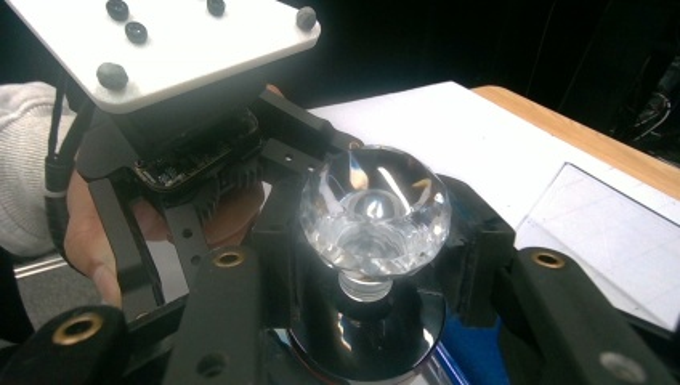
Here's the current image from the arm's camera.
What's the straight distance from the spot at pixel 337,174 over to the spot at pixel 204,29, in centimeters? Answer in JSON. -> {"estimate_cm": 5.0}
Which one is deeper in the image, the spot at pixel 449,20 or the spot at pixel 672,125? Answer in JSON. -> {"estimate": "spot at pixel 672,125"}
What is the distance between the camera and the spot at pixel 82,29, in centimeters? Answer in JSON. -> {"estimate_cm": 7.8}
